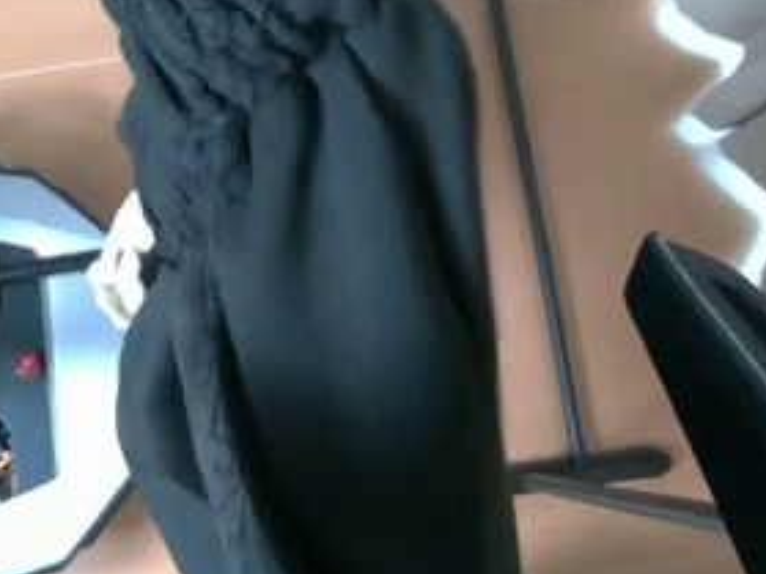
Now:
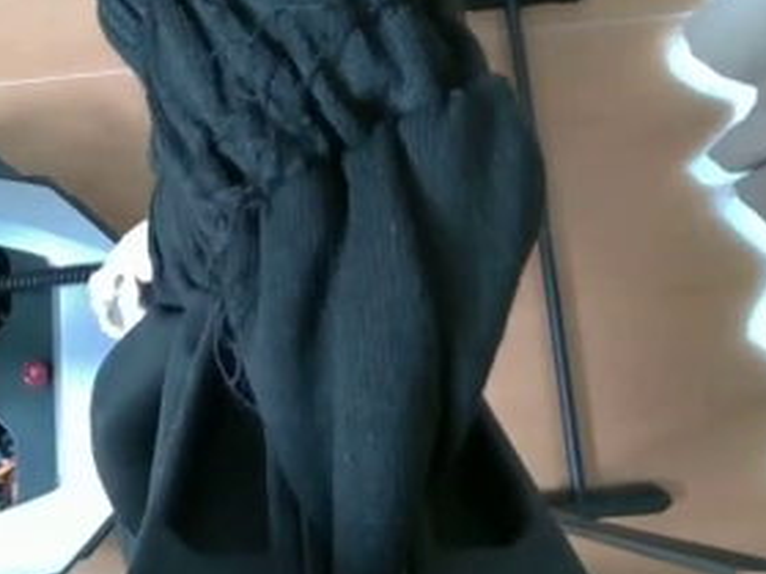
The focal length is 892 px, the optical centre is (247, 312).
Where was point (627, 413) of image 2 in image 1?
[623, 377]
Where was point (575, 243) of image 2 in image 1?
[565, 211]
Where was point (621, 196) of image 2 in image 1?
[608, 160]
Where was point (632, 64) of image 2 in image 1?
[617, 27]
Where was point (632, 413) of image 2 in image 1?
[629, 377]
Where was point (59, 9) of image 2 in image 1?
[37, 2]
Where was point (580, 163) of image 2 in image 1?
[566, 129]
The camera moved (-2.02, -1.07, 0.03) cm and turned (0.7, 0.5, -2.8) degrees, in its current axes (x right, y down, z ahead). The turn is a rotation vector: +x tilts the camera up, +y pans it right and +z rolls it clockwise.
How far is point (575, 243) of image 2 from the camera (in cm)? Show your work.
Same point in image 1: (565, 211)
Lens distortion: small
Corrected for the turn = (565, 211) rotated by (-0.7, -0.5, 2.8) degrees = (560, 238)
Shift in x = 560 - 575 = -15 px
Pixels from centre = 560 - 247 = 313 px
Depth = (focal length * move right - pixels from centre * move ahead) / shift = (892 * (-2.02) - 313 * 0.03) / (-15) = (-1801.84 - 9.39) / (-15) = -1811.23 / (-15) = 120.7 cm
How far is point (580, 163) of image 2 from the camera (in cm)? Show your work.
Same point in image 1: (566, 129)
Lens distortion: small
Corrected for the turn = (566, 129) rotated by (-0.7, -0.5, 2.8) degrees = (565, 156)
Shift in x = 565 - 580 = -15 px
Pixels from centre = 565 - 247 = 318 px
Depth = (focal length * move right - pixels from centre * move ahead) / shift = (892 * (-2.02) - 318 * 0.03) / (-15) = (-1801.84 - 9.54) / (-15) = -1811.38 / (-15) = 120.8 cm
